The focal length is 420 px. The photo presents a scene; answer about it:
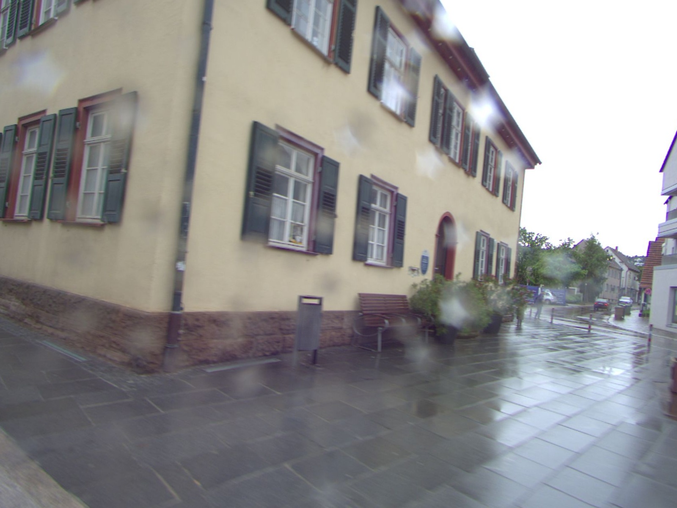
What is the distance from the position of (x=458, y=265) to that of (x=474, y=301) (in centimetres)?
361

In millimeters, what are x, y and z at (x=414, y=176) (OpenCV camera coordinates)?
(1749, -1711, 9650)

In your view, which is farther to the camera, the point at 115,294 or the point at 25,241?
the point at 25,241

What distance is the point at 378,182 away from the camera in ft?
27.5

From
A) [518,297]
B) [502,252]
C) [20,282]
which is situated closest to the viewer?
[20,282]

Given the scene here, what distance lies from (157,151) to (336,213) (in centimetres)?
313

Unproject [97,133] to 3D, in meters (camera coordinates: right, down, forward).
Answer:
(-3.43, -1.65, 6.08)

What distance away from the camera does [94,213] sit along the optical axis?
570 centimetres

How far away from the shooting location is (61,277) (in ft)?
18.8

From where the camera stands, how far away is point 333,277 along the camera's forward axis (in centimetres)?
724

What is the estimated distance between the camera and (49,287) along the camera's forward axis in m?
5.89

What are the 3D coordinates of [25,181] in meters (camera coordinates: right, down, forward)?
(-5.24, -1.16, 7.15)

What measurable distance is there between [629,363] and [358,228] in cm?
764

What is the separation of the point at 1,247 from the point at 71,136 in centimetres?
272

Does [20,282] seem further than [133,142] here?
Yes

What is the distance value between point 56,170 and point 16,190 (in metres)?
1.82

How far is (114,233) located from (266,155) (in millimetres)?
2120

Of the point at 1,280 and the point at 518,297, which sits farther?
the point at 518,297

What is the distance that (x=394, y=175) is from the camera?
8.93 m

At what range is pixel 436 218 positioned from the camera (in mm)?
10810

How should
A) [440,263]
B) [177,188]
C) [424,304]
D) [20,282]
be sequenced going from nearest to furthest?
[177,188], [20,282], [424,304], [440,263]

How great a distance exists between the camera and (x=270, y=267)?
236 inches

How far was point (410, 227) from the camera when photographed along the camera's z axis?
9581mm
